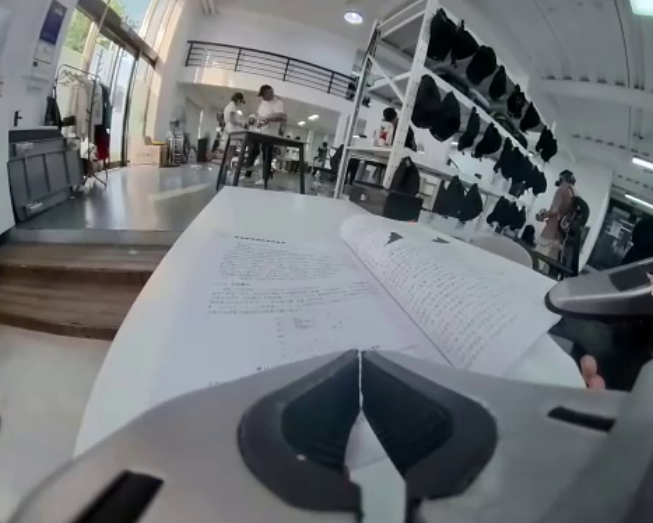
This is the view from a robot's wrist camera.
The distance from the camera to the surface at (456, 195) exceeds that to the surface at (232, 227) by 737 mm.
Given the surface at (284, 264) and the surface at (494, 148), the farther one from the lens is the surface at (494, 148).
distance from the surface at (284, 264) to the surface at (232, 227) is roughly 133 mm
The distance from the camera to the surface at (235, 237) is 271 mm.
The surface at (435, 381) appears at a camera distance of 65 mm.
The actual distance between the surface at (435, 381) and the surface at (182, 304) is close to 172 mm.
